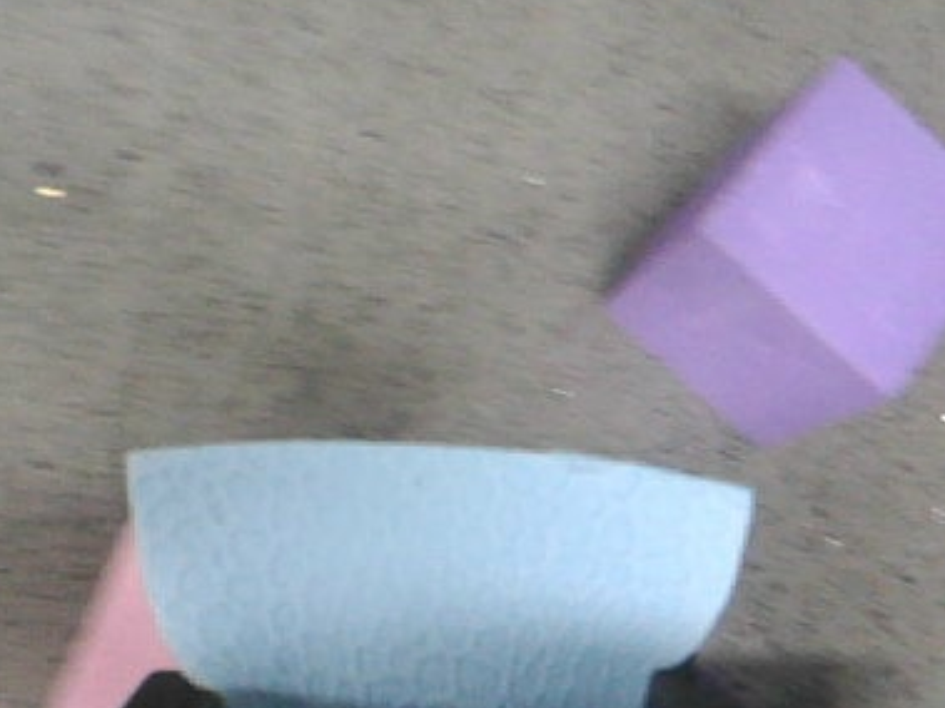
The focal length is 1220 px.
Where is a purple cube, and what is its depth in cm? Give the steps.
Pixel: (806, 282)
Opposite edges: (719, 177), (923, 361)
Size in the image = √((923 - 719)² + (361 - 177)²) = 275 px
Physical size ≈ 6.2 cm
Depth = focal length · physical size / size in the image = 1220 · 6.2 / 275 = 27.5 cm
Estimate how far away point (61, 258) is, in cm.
29.6
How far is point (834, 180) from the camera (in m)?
0.281
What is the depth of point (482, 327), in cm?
31.9
